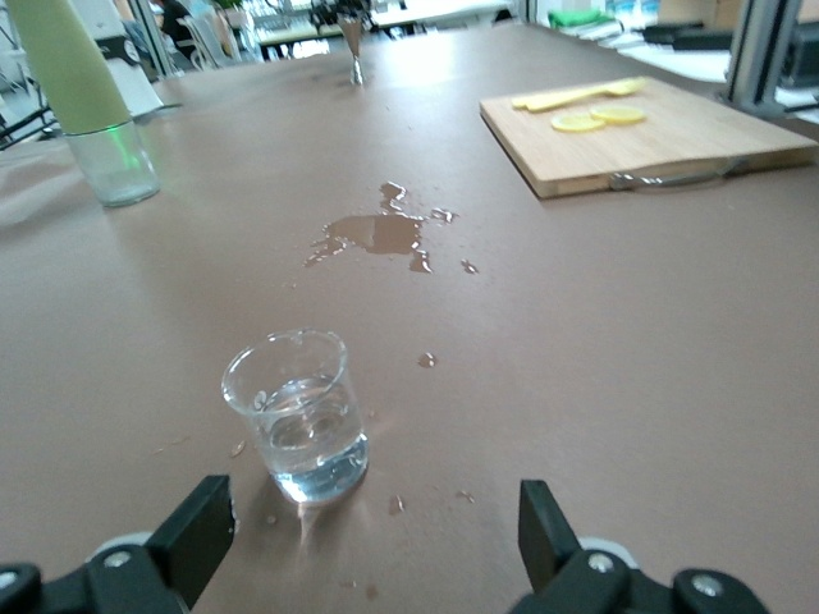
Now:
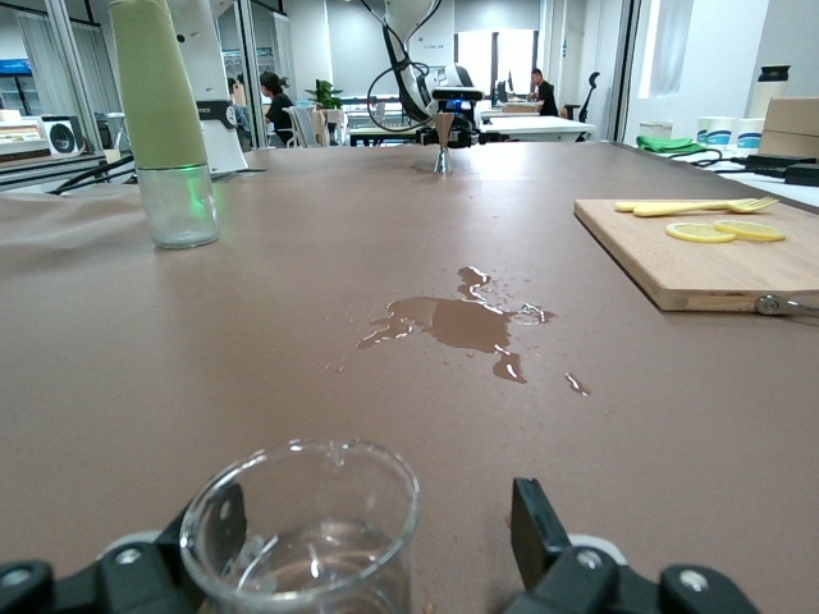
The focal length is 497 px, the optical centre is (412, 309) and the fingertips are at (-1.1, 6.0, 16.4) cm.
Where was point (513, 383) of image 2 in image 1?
[423, 274]
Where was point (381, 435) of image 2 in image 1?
[331, 326]
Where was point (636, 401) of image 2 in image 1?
[510, 272]
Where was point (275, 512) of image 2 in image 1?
[268, 378]
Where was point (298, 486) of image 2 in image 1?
[278, 360]
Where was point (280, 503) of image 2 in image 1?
[269, 372]
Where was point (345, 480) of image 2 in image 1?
[304, 352]
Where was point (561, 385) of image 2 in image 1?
[458, 269]
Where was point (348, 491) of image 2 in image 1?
[307, 358]
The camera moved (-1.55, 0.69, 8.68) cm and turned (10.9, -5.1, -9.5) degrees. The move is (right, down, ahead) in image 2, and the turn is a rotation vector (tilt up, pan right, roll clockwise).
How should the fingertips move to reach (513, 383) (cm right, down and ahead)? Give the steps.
In image 1: (423, 274)
Lens distortion: small
Corrected for the turn = (423, 274) rotated by (-10.9, 5.1, 9.5) degrees = (465, 375)
Disparity in x = 465 - 513 = -48 px
Pixels from centre = 465 - 412 = 53 px
Depth = (focal length · move right - pixels from centre · move ahead) / disparity = (497 · (-1.55) - 53 · 8.68) / (-48) = (-770.35 - 460.04) / (-48) = -1230.39 / (-48) = 25.6 cm
Right of the camera = (x - centre x) · depth / focal length = (513 - 412) · 25.6 / 497 = 5.2 cm
Down from the camera = (y - centre y) · depth / focal length = (383 - 309) · 25.6 / 497 = 3.8 cm
From the fingertips = (right, down, depth) - fingertips = (5.2, 3.8, 25.6) - (-1.1, 6.0, 16.4) = (6.3, -2.2, 9.2) cm
If I closed now, would that point be between the fingertips? no
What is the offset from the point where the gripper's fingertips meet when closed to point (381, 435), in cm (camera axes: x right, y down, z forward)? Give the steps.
In image 1: (331, 326)
Lens distortion: small
Corrected for the turn = (331, 326) rotated by (-10.9, 5.1, 9.5) degrees = (365, 411)
Disparity in y = 411 - 435 = -24 px
Pixels from centre = 411 - 309 = 102 px
Depth = (focal length · move down - pixels from centre · move ahead) / disparity = (497 · 0.69 - 102 · 8.68) / (-24) = (342.93 - 885.36) / (-24) = -542.43 / (-24) = 22.6 cm
Right of the camera = (x - centre x) · depth / focal length = (381 - 412) · 22.6 / 497 = -1.4 cm
Down from the camera = (y - centre y) · depth / focal length = (435 - 309) · 22.6 / 497 = 5.7 cm
From the fingertips = (right, down, depth) - fingertips = (-1.4, 5.7, 22.6) - (-1.1, 6.0, 16.4) = (-0.3, -0.3, 6.2) cm
If I closed now, would that point be between the fingertips? no
